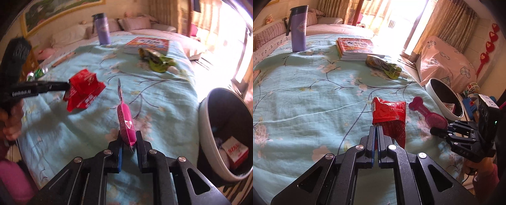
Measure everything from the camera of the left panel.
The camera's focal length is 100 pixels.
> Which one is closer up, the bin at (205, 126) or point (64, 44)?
The bin at (205, 126) is the nearer one.
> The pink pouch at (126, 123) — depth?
Its depth is about 4.0 inches.
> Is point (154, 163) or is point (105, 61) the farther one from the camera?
Point (105, 61) is more distant.
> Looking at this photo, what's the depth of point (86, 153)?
It's roughly 4.5 inches from the lens.
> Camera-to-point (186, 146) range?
I'd say 4.0 inches.
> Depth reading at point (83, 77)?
The camera is 5.6 inches from point (83, 77).
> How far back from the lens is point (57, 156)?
4.2 inches from the camera.
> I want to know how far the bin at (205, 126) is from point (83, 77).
About 7.9 inches, straight-line.
